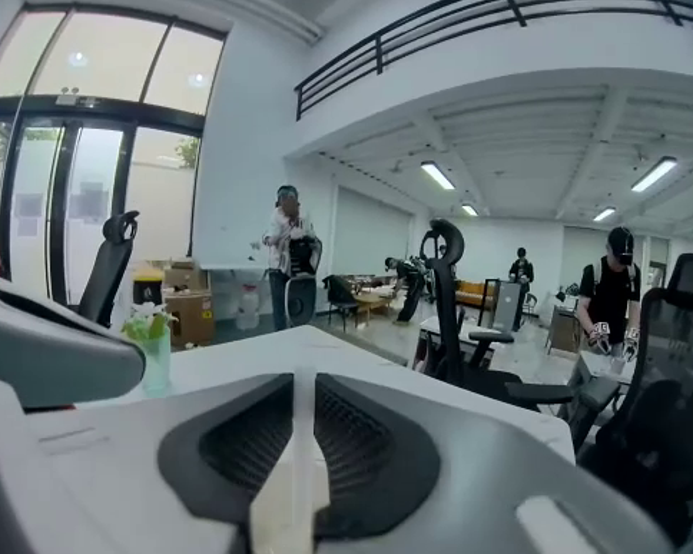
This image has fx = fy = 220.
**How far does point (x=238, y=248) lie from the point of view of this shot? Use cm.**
263.5 cm.

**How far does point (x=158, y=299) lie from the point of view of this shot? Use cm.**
191.3 cm.

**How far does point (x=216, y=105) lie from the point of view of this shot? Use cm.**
204.2 cm.

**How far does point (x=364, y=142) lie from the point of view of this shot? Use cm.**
280.7 cm.

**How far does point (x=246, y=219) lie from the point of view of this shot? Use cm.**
266.9 cm.

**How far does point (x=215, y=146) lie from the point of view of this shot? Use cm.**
217.4 cm.

